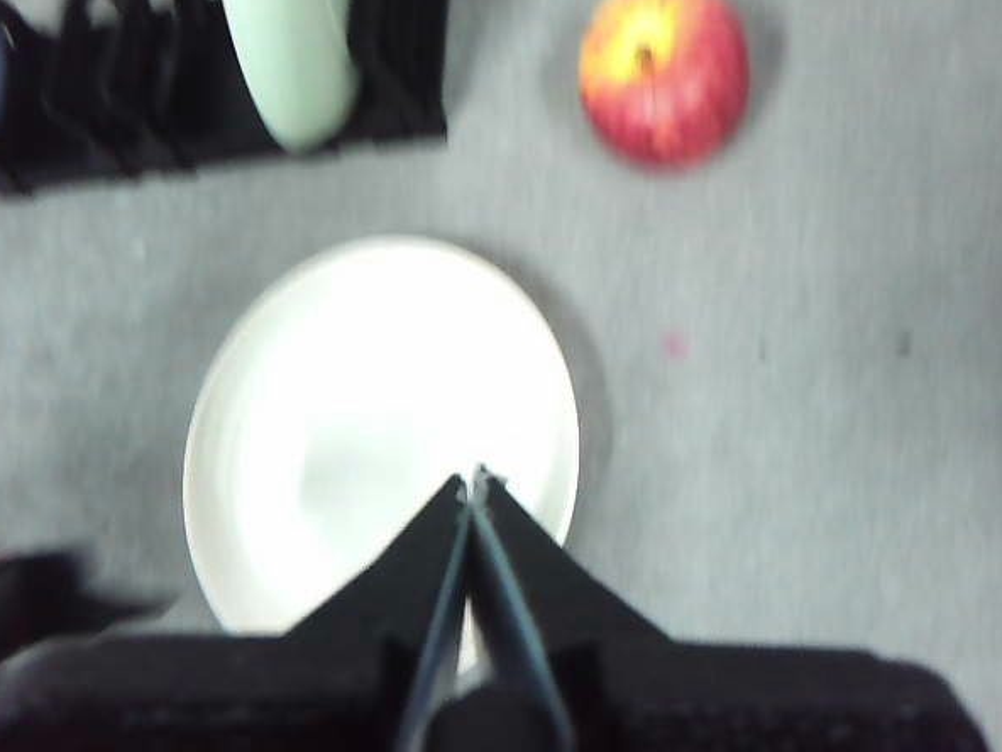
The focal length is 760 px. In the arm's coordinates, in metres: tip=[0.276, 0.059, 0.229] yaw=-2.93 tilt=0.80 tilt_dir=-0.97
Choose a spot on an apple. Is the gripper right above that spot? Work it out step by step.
Apple: pixel (664, 66)
Where the gripper would land: (666, 589)
Gap right in the image ≈ 0.023 m
Gap up in the image ≈ 0.197 m
Image right, in the arm's axes = (cos(yaw), sin(yaw)) = (cos(-2.93), sin(-2.93)) = (-0.978, -0.210)
Image up, in the arm's axes = (-sin(yaw), cos(yaw)) = (0.210, -0.978)
Move = gap right × image right + gap up × image up = 0.023 × (-0.978, -0.210) + 0.197 × (0.210, -0.978) = (0.019, -0.197) m
Goal = tip + move = (0.276, 0.059) + (0.019, -0.197) = (0.295, -0.138) m
Distance to move = √(0.019² + (-0.197)²) = 0.198 m
Lined up (within 0.02 m)? 0.198 ≥ 0.02, so no
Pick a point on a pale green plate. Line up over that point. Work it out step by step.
Pale green plate: pixel (288, 33)
Where the gripper would land: (666, 589)
Gap right in the image ≈ -0.112 m
Gap up in the image ≈ 0.200 m
Image right, in the arm's axes = (cos(yaw), sin(yaw)) = (cos(-2.93), sin(-2.93)) = (-0.978, -0.210)
Image up, in the arm's axes = (-sin(yaw), cos(yaw)) = (0.210, -0.978)
Move = gap right × image right + gap up × image up = -0.112 × (-0.978, -0.210) + 0.200 × (0.210, -0.978) = (0.152, -0.172) m
Goal = tip + move = (0.276, 0.059) + (0.152, -0.172) = (0.428, -0.113) m
Distance to move = √(0.152² + (-0.172)²) = 0.230 m
Lined up to begin with (within 0.02 m)? 0.230 ≥ 0.02, so no
